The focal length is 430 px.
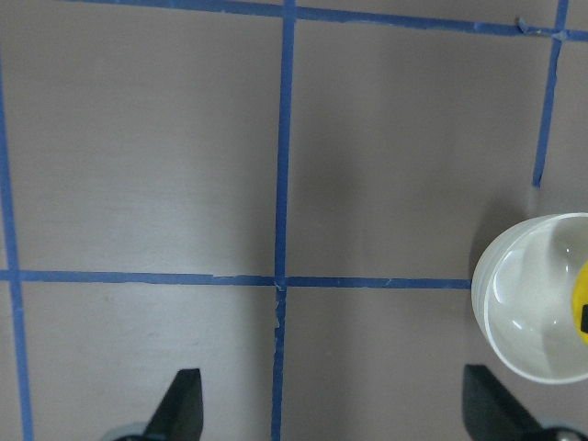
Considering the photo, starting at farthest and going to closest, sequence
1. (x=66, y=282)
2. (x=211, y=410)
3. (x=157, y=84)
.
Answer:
1. (x=211, y=410)
2. (x=66, y=282)
3. (x=157, y=84)

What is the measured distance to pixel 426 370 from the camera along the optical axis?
43.3 centimetres

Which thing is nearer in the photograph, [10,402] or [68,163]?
[68,163]

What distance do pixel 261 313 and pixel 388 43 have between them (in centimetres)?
27.2

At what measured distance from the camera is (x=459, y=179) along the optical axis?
40.1cm

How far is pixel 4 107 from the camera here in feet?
1.165

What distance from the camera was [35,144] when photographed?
14.28 inches

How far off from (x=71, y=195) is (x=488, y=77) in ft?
1.270

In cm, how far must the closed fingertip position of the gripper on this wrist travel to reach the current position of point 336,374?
28.2

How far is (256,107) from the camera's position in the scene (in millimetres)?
374

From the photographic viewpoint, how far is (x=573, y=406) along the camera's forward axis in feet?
1.500

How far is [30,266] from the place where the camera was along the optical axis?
381mm

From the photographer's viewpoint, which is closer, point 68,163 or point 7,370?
point 68,163

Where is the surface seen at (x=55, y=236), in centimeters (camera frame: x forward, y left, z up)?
(37.8, 21.4, -1.3)

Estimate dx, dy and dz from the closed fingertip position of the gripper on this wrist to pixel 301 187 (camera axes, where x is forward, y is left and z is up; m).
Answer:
(0.229, 0.008, 0.089)

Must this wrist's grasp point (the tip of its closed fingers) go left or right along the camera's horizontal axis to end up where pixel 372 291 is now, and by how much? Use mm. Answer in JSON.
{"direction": "right", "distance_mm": 61}

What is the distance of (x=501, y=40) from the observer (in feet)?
1.252

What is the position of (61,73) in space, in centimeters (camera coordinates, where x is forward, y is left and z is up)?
(35.4, 19.6, 12.4)

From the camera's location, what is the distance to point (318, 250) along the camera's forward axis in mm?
401

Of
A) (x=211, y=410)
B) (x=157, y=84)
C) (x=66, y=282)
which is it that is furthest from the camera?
(x=211, y=410)

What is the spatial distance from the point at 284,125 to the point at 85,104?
169 millimetres

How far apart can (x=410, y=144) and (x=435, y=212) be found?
69 mm

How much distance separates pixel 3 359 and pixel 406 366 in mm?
386

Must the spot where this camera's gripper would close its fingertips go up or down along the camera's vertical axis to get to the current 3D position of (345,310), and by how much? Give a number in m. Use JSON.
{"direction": "down", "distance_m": 0.029}

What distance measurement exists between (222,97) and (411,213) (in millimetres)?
202

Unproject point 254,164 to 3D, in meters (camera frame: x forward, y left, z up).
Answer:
(0.382, 0.038, 0.051)
